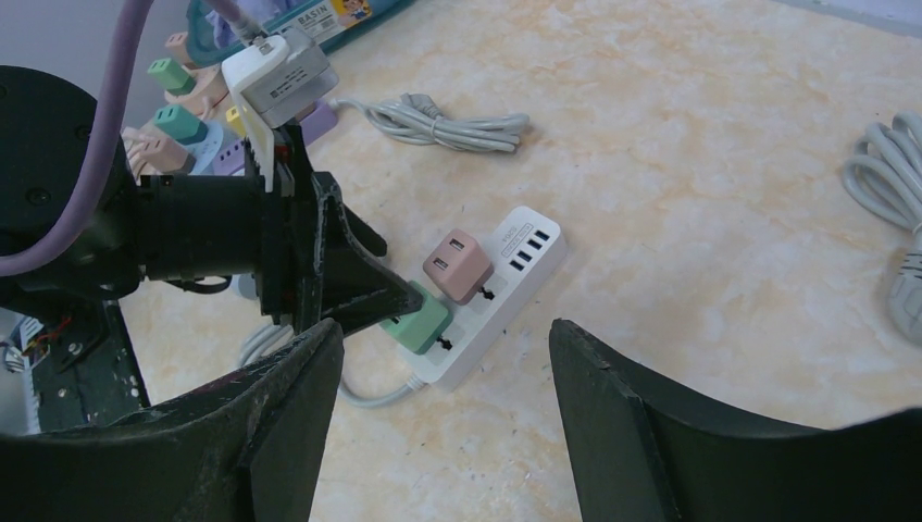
<question>If the gripper moved sideways into the white power strip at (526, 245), which side of the gripper, left or right, would lead into the contact, as the camera sees it?</question>
<answer>Right</answer>
<question>Quick one, camera's view: which side of the white power strip is closer to the gripper, left or right?</question>
<answer>Left</answer>
